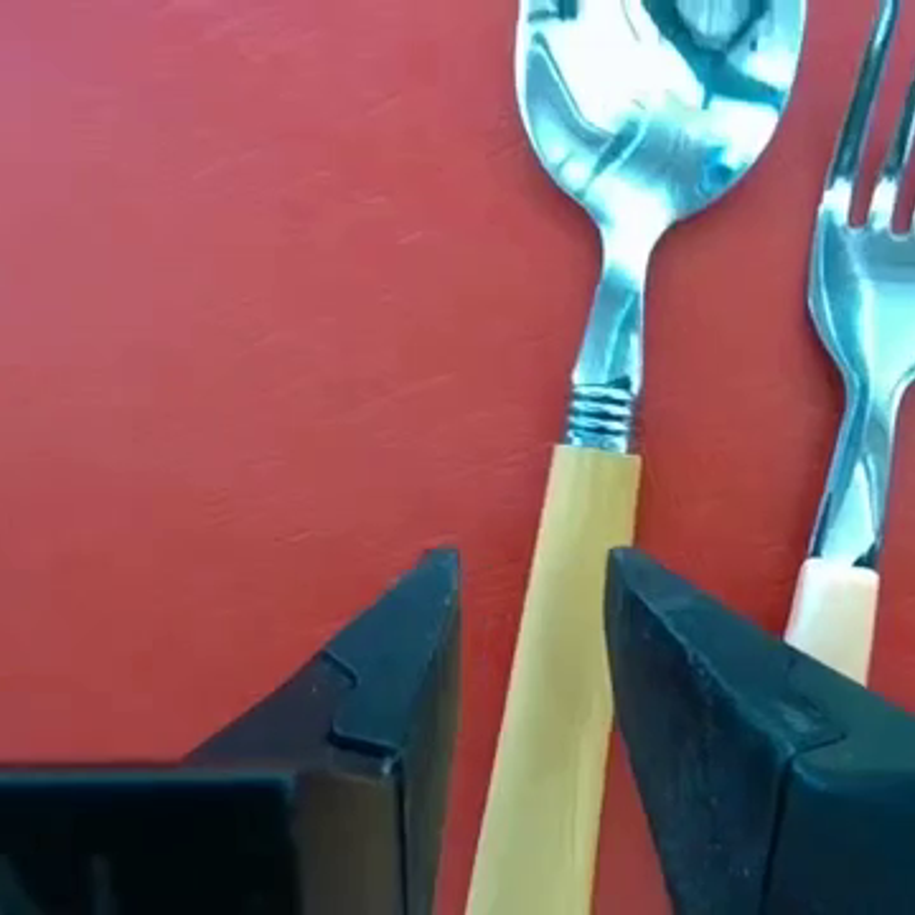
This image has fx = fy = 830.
An instruction says 'move ___ from the spoon at (644, 153) to reach the fork at (911, 232)' in the camera's view. Which word would make it wrong, right or left?
1. right
2. left
2
Camera's view: is leftward or rightward the way to push the fork at (911, 232) so it ends up touching the spoon at (644, 153)?
1. leftward
2. rightward
1
